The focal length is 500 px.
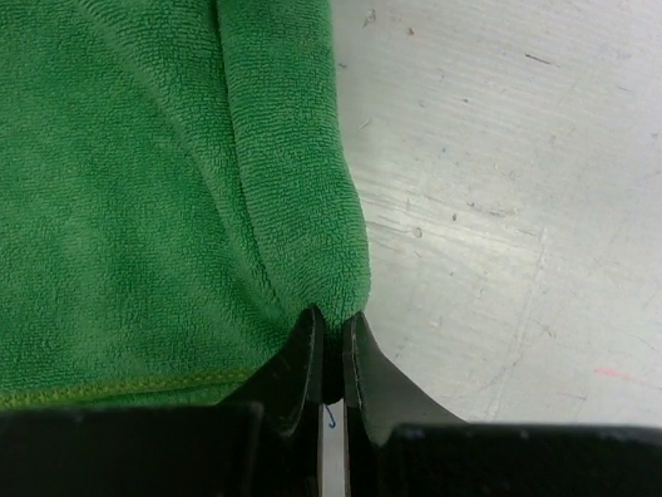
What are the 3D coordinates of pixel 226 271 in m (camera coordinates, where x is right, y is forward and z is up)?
(-0.034, 0.163, -0.008)

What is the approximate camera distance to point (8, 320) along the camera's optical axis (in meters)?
0.163

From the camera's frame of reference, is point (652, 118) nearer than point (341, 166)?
No

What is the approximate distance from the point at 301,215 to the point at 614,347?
4.89 inches

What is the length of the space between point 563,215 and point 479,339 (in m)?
0.055

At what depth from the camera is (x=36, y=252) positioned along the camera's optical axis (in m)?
0.165

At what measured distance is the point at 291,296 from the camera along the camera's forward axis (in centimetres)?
14.7

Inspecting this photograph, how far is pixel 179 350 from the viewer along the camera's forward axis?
164 mm

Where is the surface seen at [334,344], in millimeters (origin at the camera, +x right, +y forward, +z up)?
(1, 133, -26)

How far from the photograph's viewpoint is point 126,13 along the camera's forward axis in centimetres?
15.6

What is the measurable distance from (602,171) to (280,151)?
4.67 inches

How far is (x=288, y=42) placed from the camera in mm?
154

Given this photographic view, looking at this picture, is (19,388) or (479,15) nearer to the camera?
(19,388)

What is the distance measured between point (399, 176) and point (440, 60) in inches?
1.77

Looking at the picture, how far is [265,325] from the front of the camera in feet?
0.531

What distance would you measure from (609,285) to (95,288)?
0.180m

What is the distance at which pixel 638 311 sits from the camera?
17.6cm

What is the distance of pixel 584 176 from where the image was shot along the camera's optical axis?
179 mm

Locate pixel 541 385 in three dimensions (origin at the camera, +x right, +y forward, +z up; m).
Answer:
(0.075, 0.173, -0.049)
